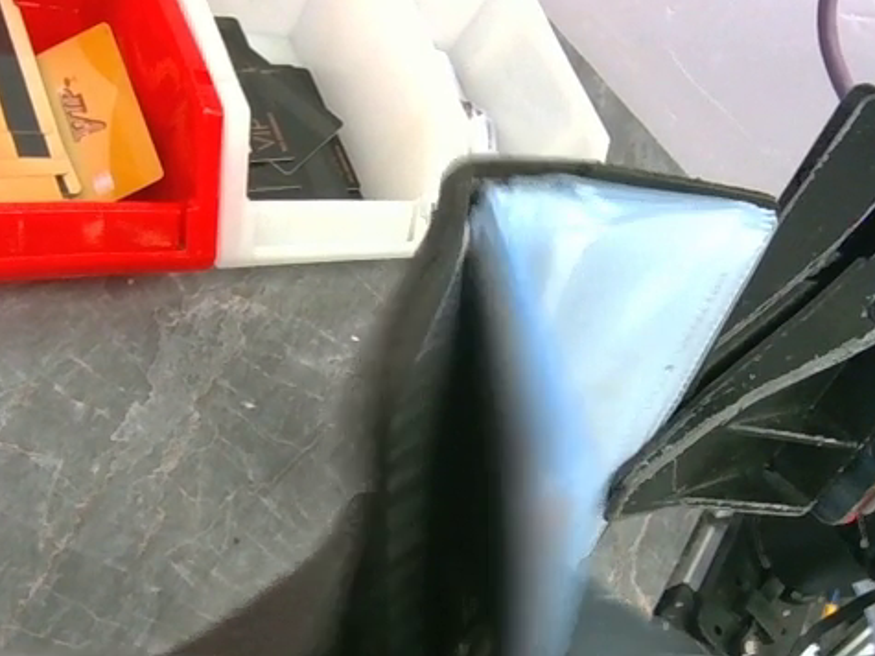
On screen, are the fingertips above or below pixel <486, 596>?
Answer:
above
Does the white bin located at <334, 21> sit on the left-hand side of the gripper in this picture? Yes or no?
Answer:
yes
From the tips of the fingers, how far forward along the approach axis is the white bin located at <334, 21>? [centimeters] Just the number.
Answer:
36.1
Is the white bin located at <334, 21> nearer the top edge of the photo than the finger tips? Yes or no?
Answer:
yes
